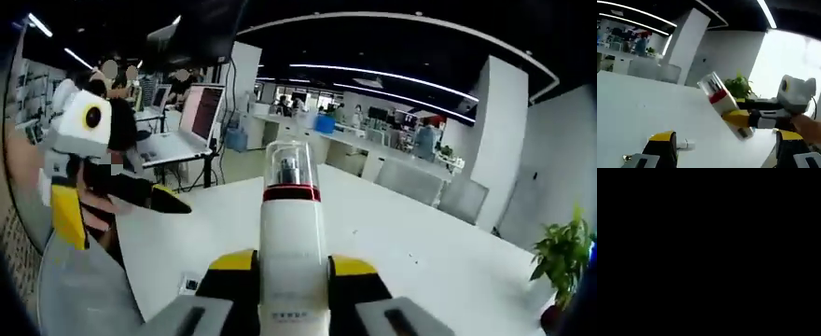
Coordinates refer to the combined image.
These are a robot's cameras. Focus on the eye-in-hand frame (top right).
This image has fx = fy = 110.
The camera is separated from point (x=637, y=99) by 0.55 metres.
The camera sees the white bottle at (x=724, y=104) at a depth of 0.19 metres.
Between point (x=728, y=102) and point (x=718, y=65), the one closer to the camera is point (x=728, y=102).
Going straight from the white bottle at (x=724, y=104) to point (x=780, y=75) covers 2.34 metres.
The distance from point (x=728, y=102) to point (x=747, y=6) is 2.92 metres.
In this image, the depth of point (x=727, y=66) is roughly 2.86 metres.
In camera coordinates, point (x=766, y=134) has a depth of 0.67 metres.
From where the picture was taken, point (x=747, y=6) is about 2.07 metres away.
